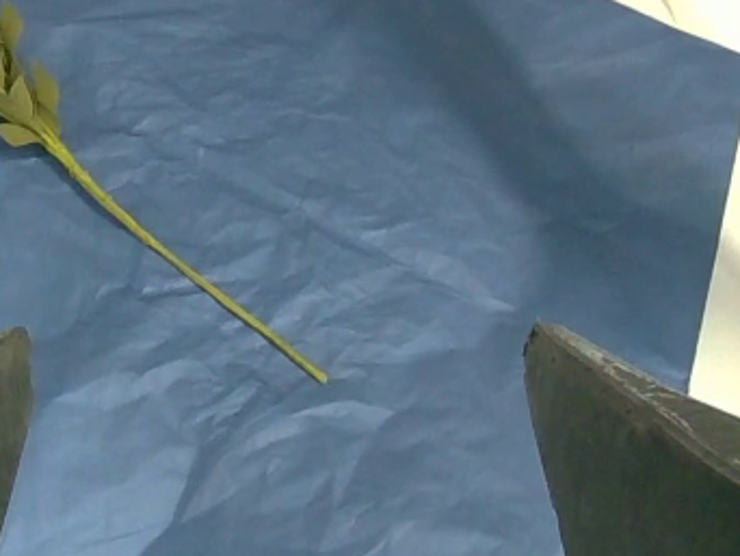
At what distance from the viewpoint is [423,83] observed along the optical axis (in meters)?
0.546

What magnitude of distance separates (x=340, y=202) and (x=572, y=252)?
14.3 cm

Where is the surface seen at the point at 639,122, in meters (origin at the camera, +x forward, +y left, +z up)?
(0.581, -0.179, 0.105)

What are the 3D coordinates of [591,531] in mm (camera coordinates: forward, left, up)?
(123, -31, -36)

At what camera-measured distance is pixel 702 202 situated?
569mm

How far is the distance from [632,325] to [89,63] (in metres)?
0.351

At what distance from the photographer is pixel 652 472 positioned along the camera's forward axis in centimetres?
10.3

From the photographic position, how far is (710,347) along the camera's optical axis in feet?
1.724

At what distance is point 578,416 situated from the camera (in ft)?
0.417

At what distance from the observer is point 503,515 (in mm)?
432

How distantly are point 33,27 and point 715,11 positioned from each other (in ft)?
1.652

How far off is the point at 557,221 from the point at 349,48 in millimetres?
170

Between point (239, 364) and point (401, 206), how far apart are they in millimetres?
141

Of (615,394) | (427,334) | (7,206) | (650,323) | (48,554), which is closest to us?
(615,394)

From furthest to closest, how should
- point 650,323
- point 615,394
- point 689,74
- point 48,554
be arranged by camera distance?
1. point 689,74
2. point 650,323
3. point 48,554
4. point 615,394

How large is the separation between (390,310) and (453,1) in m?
0.244

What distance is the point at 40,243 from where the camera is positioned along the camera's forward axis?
1.371 ft

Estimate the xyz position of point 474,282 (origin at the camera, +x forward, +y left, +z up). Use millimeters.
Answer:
(491, -59, -2)

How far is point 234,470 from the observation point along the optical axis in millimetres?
401

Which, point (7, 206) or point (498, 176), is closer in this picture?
point (7, 206)

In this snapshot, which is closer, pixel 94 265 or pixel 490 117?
pixel 94 265

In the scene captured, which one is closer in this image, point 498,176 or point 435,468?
point 435,468

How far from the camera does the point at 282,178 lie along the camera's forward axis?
48.3 centimetres
